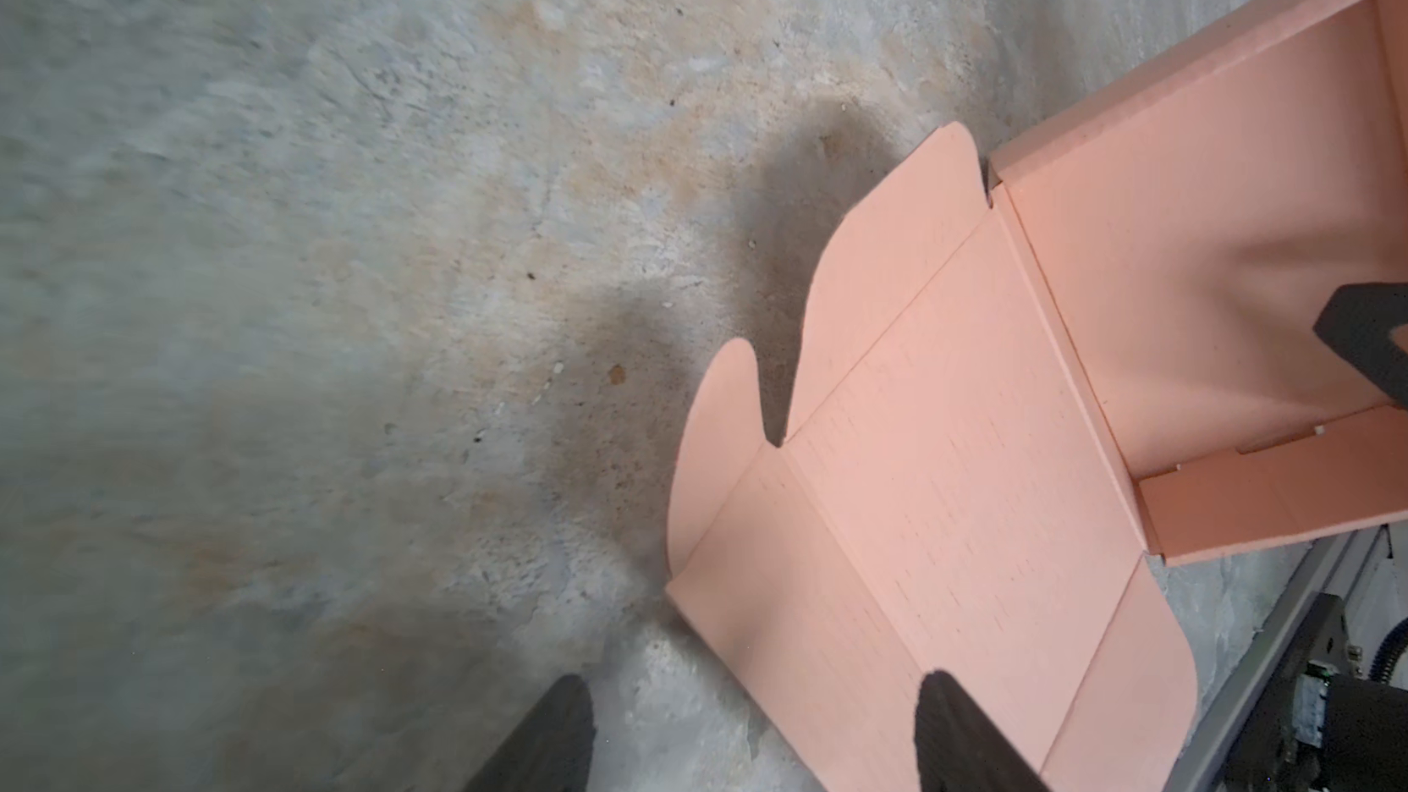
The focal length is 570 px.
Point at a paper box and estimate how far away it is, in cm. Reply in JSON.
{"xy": [1071, 395], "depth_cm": 20.4}
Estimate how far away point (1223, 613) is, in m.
0.299
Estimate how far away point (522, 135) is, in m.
0.112
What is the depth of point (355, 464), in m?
0.094
